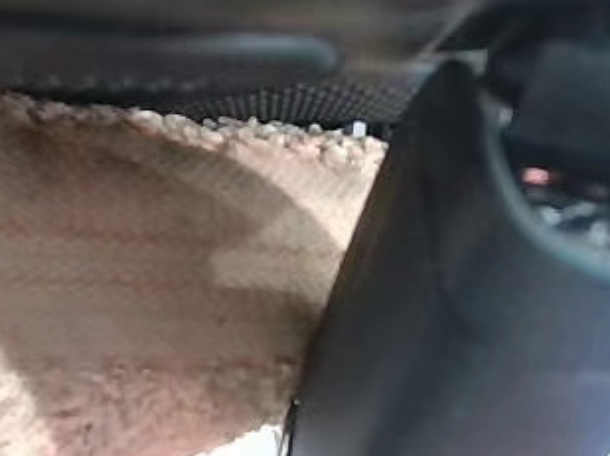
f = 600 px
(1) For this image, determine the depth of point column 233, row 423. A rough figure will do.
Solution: about 9 centimeters
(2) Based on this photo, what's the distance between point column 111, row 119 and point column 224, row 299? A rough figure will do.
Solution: about 3 centimeters
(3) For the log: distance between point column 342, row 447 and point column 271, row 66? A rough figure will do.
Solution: about 5 centimeters
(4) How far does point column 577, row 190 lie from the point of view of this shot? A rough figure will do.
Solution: about 7 centimeters
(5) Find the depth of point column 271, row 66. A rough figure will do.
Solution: about 7 centimeters
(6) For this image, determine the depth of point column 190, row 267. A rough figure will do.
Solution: about 8 centimeters
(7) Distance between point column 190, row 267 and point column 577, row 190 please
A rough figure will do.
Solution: about 5 centimeters
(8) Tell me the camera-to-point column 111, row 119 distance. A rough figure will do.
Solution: about 8 centimeters
